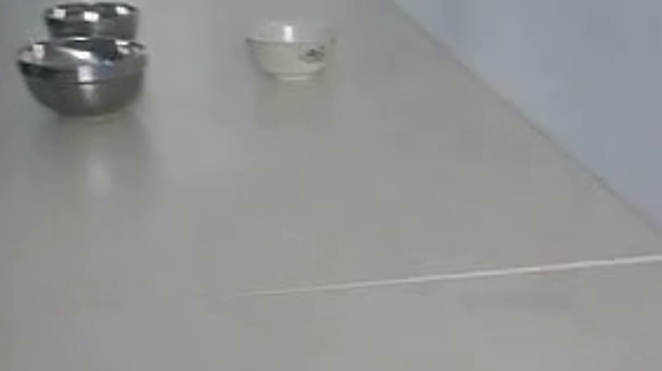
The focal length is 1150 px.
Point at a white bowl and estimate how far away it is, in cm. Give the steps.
Location: (294, 50)
Edge pixels: (250, 50), (332, 50)
Apparent span = 332 - 250 = 82 px
Physical span: about 9.8 cm
Distance = focal length * physical span / apparent span = 1150 * 9.8 / 82 = 137.4 cm
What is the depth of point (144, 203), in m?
1.024
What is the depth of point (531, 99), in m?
1.200
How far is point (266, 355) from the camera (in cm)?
77.4
